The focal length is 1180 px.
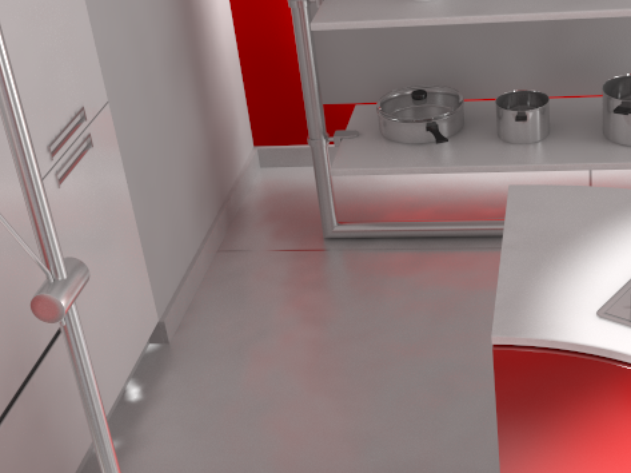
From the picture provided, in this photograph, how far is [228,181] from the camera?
463 centimetres

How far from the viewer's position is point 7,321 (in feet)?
9.48

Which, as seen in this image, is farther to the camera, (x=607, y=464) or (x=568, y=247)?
(x=568, y=247)

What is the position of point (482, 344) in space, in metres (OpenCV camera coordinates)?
(0.52, 0.34, 3.68)

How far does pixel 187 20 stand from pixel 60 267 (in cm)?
361

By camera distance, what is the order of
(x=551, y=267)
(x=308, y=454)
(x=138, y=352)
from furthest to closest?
(x=138, y=352)
(x=308, y=454)
(x=551, y=267)

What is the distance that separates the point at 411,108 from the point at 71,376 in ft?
4.98

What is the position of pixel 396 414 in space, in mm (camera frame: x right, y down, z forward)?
(237, 519, 3432)

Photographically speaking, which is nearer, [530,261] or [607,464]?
[607,464]

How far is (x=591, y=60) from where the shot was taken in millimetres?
4188

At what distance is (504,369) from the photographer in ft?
7.28

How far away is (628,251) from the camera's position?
2383 mm

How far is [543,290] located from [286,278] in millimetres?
1965

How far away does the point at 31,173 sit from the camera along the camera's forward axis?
639 mm

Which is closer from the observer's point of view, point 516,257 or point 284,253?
point 516,257

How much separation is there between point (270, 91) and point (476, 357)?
1.68 meters

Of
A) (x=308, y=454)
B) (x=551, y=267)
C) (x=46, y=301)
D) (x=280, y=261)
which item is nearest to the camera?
(x=46, y=301)

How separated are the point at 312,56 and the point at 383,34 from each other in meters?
0.39

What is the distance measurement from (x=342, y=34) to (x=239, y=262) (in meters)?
0.91

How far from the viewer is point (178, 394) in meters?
3.66

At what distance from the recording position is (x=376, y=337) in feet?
12.4

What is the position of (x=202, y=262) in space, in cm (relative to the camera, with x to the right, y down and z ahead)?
(-40, 9, 425)

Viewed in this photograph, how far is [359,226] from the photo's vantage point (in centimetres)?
433
